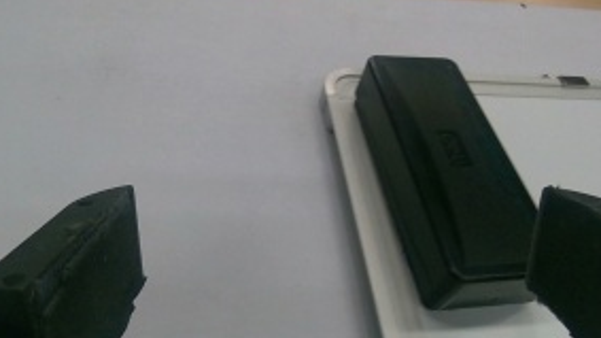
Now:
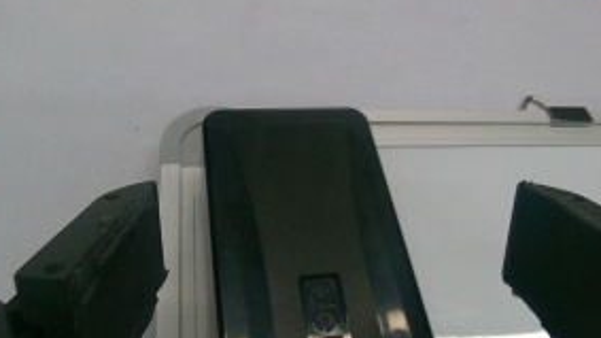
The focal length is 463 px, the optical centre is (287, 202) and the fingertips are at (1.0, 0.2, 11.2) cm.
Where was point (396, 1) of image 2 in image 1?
[449, 16]
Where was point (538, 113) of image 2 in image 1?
[553, 80]
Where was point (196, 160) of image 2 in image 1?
[346, 95]
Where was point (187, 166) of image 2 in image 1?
[342, 98]
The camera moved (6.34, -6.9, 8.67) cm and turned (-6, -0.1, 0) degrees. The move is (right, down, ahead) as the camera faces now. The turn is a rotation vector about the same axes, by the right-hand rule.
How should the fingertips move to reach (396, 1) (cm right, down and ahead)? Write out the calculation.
Match in image 1: (449, 16)
Lens distortion: small
With the camera's turn undone = (449, 16) rotated by (6, 0.1, 0) degrees = (458, -43)
Parallax in x = 458 - 396 = 62 px
Pixels from centre = 458 - 287 = 171 px
Depth = (focal length * move right - pixels from centre * move ahead) / parallax = (463 * 6.34 - 171 * 8.67) / 62 = (2935.42 - 1482.57) / 62 = 1452.85 / 62 = 23.4 cm
Right of the camera = (x - centre x) * depth / focal length = (396 - 287) * 23.4 / 463 = 5.5 cm
Down from the camera = (y - centre y) * depth / focal length = (1 - 202) * 23.4 / 463 = -10.2 cm
Offset = (right, down, depth) - fingertips = (5.5, -10.2, 23.4) - (1.0, 0.2, 11.2) = (4.5, -10.4, 12.2) cm
If I closed now, would that point be between the fingertips? no
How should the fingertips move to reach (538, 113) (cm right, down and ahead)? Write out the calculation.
Match in image 1: (553, 80)
Lens distortion: small
With the camera's turn undone = (553, 80) rotated by (6, 0.1, 0) degrees = (563, 26)
Parallax in y = 26 - 113 = -87 px
Pixels from centre = 26 - 202 = -176 px
Depth = (focal length * move down - pixels from centre * move ahead) / parallax = (463 * (-6.9) - (-176) * 8.67) / (-87) = (-3194.7 - (-1525.92)) / (-87) = -1668.78 / (-87) = 19.2 cm
Right of the camera = (x - centre x) * depth / focal length = (538 - 287) * 19.2 / 463 = 10.4 cm
Down from the camera = (y - centre y) * depth / focal length = (113 - 202) * 19.2 / 463 = -3.7 cm
Offset = (right, down, depth) - fingertips = (10.4, -3.7, 19.2) - (1.0, 0.2, 11.2) = (9.4, -3.9, 8.0) cm
If I closed now, would that point be between the fingertips? no
